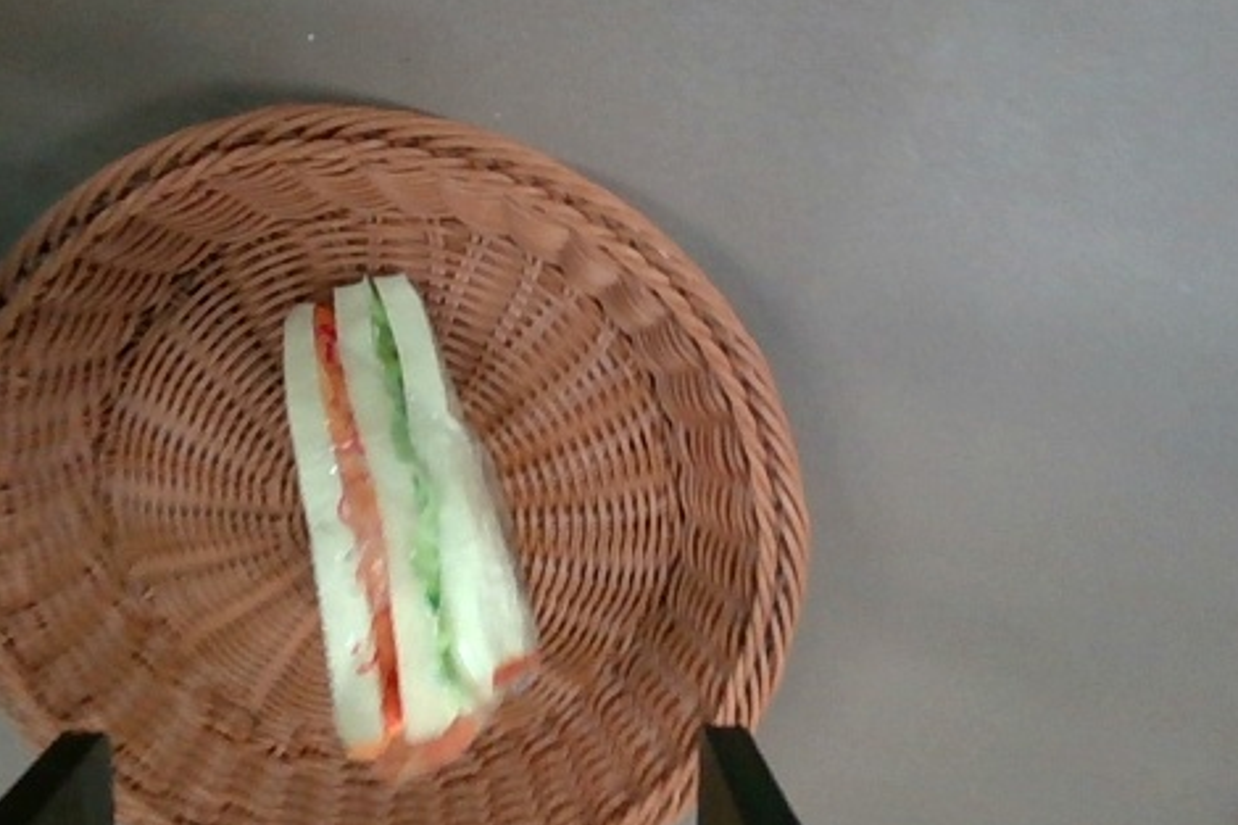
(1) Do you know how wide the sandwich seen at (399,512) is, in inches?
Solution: 2.3
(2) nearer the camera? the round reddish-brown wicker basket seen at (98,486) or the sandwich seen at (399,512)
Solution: sandwich
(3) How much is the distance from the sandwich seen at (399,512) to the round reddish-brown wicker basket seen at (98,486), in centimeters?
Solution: 15.4
